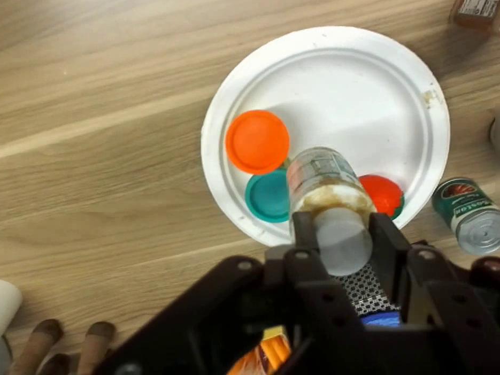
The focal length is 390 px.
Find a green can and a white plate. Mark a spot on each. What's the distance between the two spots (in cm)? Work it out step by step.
Green can: at (472, 216), depth ≈ 32.7 cm
White plate: at (354, 97), depth ≈ 34.5 cm
Offset across the image ≈ 14.1 cm
Depth offset = 34.5 − 32.7 = 1.8 cm
Straight-line distance = √(offset across the image² + depth offset²) = √(14.1² + 1.8²) = 14.2 cm
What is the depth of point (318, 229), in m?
0.16
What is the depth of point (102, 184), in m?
0.39
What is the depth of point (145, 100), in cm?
35.4
